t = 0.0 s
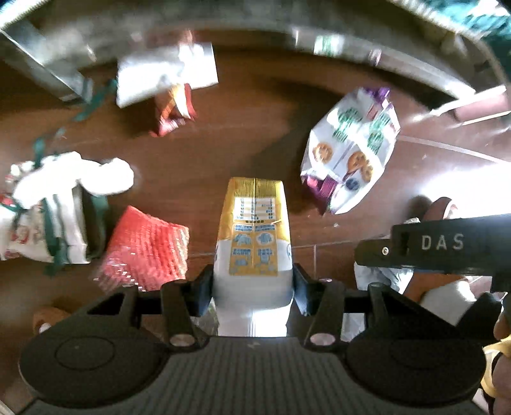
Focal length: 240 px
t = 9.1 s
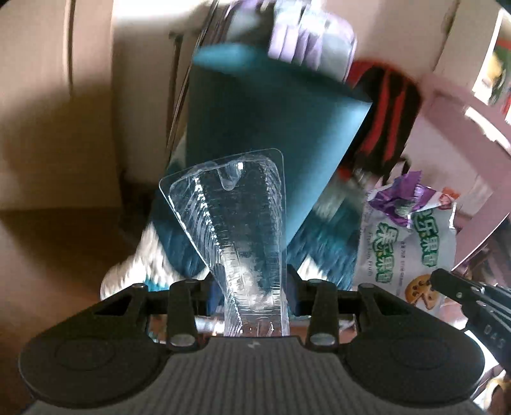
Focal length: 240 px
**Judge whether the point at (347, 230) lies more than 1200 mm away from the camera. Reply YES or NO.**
NO

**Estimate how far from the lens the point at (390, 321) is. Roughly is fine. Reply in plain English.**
It's 61 mm away.

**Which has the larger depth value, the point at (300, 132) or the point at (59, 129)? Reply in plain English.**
It would be the point at (59, 129).

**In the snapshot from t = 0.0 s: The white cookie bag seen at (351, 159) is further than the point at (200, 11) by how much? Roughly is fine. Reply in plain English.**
By about 129 mm.

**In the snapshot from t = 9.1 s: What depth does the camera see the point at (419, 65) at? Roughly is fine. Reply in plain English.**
It's 518 mm away.

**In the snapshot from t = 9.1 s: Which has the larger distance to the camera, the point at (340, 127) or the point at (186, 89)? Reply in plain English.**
I'd go with the point at (186, 89).

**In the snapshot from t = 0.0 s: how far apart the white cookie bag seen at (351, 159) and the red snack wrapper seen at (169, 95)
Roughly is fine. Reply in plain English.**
That's roughly 222 mm.

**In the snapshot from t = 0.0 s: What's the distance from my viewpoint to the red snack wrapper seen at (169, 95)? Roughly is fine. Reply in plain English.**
About 227 mm from the camera.

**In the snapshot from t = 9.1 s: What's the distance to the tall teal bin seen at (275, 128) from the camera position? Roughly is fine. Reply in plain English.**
Depth: 237 mm.

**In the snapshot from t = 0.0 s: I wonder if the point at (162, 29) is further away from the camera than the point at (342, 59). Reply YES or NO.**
NO

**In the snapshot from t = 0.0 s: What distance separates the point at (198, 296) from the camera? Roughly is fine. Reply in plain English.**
Depth: 95 mm.

